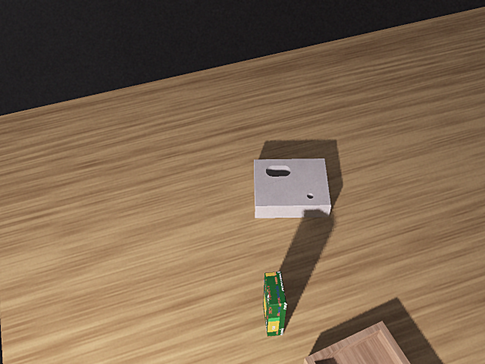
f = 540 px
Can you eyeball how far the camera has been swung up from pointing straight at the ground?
roughly 38°
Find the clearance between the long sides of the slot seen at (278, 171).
roughly 0.016 meters
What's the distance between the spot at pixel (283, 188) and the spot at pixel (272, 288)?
roughly 0.153 meters
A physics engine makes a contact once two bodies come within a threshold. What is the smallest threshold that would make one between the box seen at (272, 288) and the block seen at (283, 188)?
roughly 0.103 meters
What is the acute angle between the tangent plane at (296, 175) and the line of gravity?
roughly 90°
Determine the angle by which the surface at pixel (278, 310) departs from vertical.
roughly 0°
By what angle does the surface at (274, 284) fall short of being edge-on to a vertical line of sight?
roughly 90°
